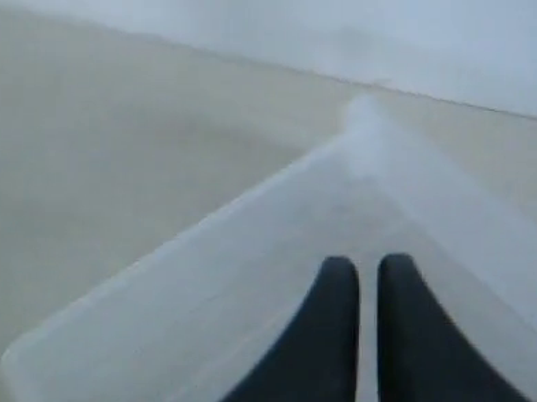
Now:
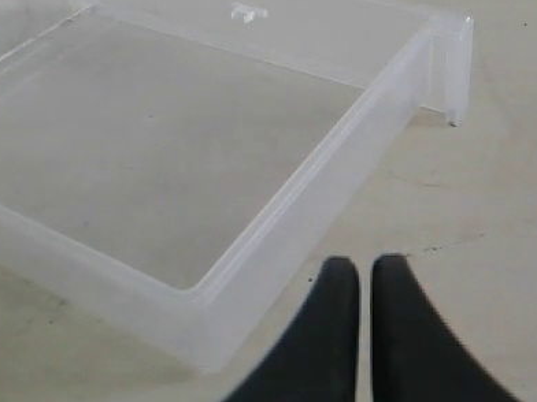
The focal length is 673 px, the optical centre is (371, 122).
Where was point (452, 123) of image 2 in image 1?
out of view
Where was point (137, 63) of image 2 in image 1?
hidden
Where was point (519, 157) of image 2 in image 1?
out of view
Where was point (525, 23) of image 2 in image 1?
out of view
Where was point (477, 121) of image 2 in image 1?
out of view
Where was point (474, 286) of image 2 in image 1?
out of view
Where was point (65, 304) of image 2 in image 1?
out of view
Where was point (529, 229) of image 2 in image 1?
out of view
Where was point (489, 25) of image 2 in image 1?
out of view
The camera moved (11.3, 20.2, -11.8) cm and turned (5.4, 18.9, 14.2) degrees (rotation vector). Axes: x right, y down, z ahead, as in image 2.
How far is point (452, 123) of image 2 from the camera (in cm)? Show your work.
In image 1: out of view, so can't triangulate
Depth ~ 43.6 cm
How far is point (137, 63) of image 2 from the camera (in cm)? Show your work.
In image 1: hidden, so can't triangulate
Depth ~ 50.2 cm
